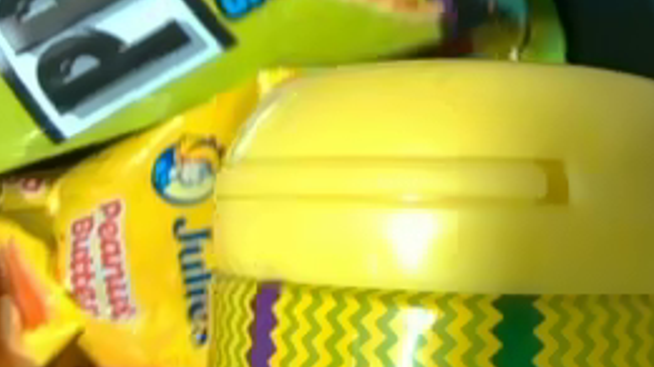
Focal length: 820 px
At what distance from the camera does the spot at pixel [340, 270] appear? Round it. Close to 3 inches.
So how far is the spot at pixel [182, 76] from the yellow canister at pixel [471, 323]? Round it. The distance is about 4 inches.
Please tell me whether the yellow canister at pixel [471, 323] or the spot at pixel [199, 212] is farther from the camera. The spot at pixel [199, 212] is more distant.
Which has more distance from the camera: the spot at pixel [182, 76] or the spot at pixel [338, 280]? The spot at pixel [182, 76], it's more distant.
What depth does the camera see the spot at pixel [509, 26] at? Round it. That's 7 inches.
distance from camera to the spot at pixel [350, 1]? Round it. 6 inches or so.
How far off is the spot at pixel [199, 212] from the spot at pixel [587, 335]? Round it. Around 4 inches, point to point.
